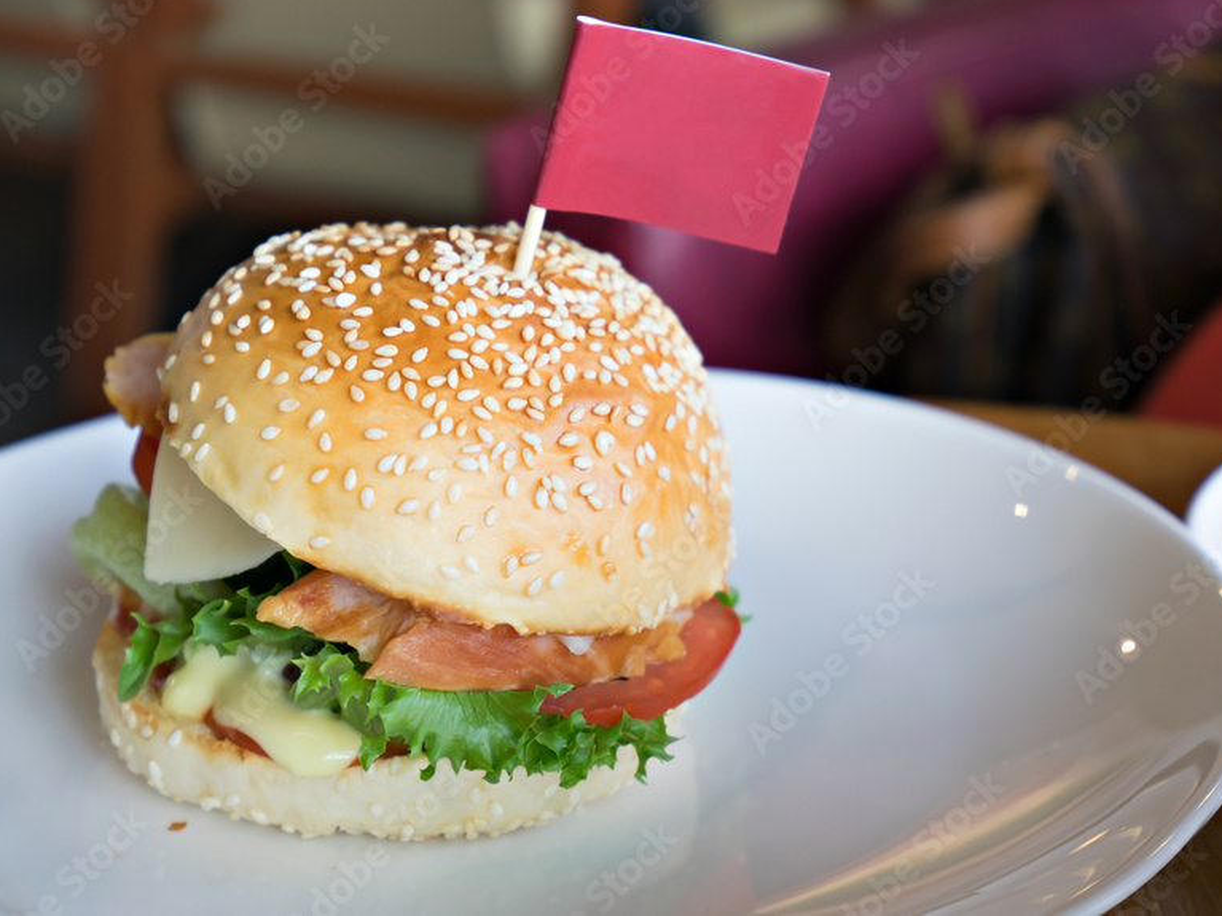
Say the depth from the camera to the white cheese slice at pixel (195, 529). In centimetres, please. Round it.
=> Looking through the camera, the white cheese slice at pixel (195, 529) is about 33 cm away.
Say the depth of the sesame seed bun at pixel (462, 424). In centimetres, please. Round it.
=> Looking through the camera, the sesame seed bun at pixel (462, 424) is about 33 cm away.
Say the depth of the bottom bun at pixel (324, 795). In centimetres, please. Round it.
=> Looking through the camera, the bottom bun at pixel (324, 795) is about 33 cm away.
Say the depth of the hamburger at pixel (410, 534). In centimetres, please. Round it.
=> Looking through the camera, the hamburger at pixel (410, 534) is about 32 cm away.
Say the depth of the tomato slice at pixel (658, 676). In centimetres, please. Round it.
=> Looking through the camera, the tomato slice at pixel (658, 676) is about 35 cm away.
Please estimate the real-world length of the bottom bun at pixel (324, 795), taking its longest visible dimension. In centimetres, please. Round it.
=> Based on the photo, the length of the bottom bun at pixel (324, 795) is estimated at 9 cm.
